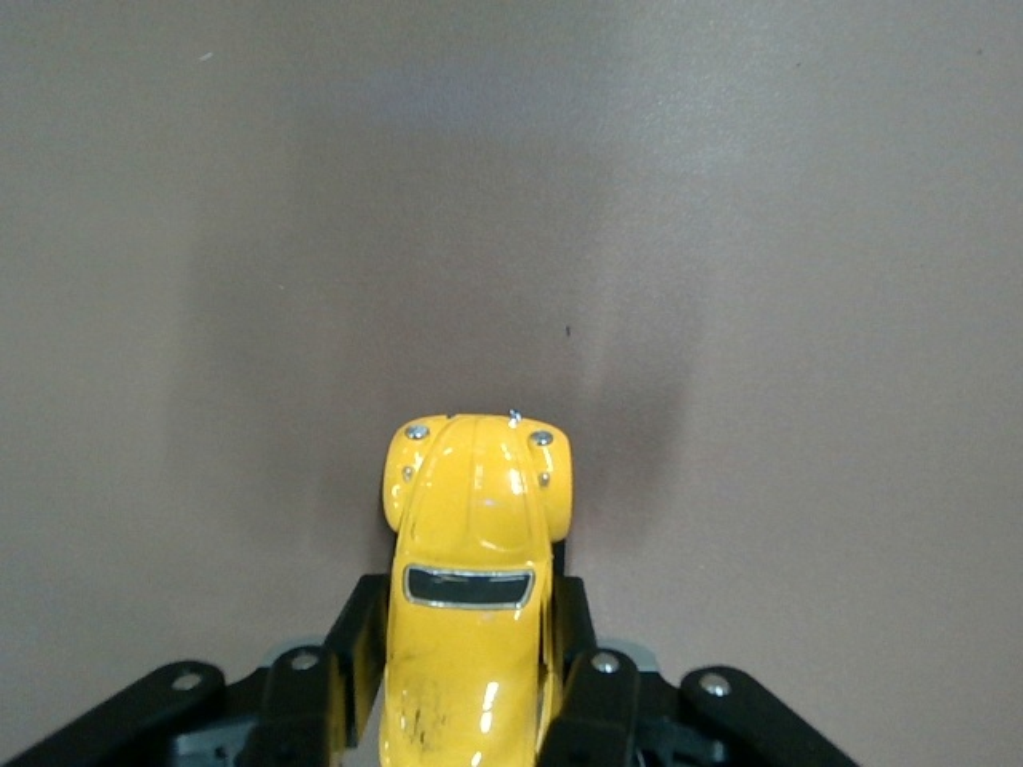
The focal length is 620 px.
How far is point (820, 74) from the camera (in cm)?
16.7
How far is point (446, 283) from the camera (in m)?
0.17
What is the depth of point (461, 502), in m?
0.14
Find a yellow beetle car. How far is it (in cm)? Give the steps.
Pixel: (477, 486)
Edges: (391, 588), (551, 590)
Span in the image = √((551 - 391)² + (590 - 588)²) = 160 px
True span ≈ 3.6 cm
Depth = focal length · true span / span in the image = 620 · 3.6 / 160 = 13.9 cm
